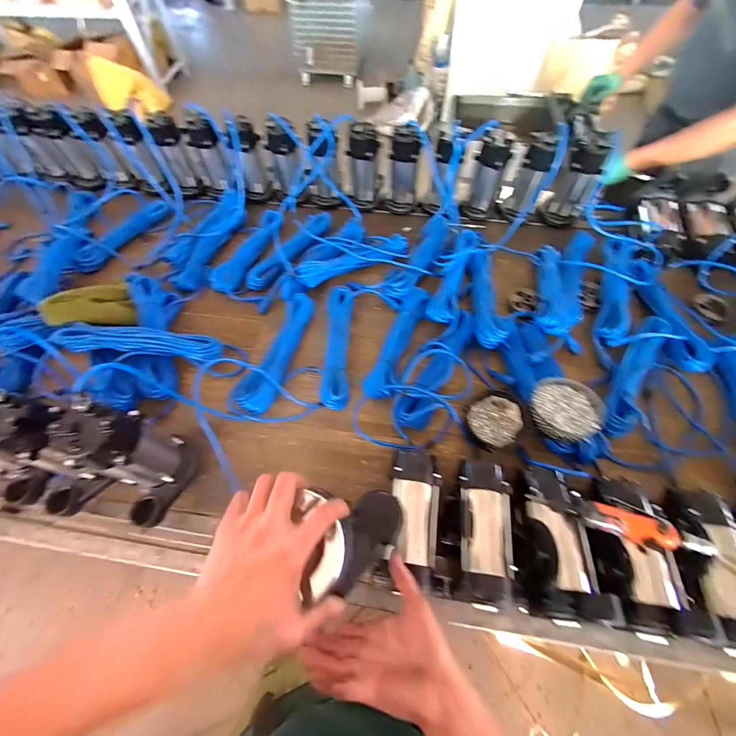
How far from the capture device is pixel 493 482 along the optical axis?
0.633 m

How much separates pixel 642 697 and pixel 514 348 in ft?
4.519

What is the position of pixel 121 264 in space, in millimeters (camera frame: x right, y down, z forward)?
(-810, -342, 1093)

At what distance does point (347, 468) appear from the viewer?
725mm

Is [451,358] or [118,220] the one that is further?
[118,220]

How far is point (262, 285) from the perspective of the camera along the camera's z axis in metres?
0.957

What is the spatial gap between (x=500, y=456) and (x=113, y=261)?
1.286 m

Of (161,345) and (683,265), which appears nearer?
(161,345)

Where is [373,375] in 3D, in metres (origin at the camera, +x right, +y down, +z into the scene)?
(0.013, 0.018, 0.789)

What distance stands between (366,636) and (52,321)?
99.2 cm

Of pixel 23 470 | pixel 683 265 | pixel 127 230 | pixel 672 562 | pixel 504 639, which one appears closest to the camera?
pixel 672 562

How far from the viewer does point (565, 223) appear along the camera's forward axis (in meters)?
1.088

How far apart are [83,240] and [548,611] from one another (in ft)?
4.862

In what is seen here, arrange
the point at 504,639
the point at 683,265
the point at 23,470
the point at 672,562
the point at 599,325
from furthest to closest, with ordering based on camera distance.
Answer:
the point at 504,639, the point at 683,265, the point at 599,325, the point at 23,470, the point at 672,562

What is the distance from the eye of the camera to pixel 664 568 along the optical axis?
0.550 metres

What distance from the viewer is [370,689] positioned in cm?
33.3

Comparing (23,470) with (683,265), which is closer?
(23,470)

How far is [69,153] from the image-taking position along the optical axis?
1181 mm

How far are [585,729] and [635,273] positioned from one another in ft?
4.868

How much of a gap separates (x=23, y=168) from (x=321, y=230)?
1.063m

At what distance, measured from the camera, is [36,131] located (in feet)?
3.713

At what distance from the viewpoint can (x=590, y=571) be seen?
542 millimetres

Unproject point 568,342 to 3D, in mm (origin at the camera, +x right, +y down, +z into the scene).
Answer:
(518, -65, 859)
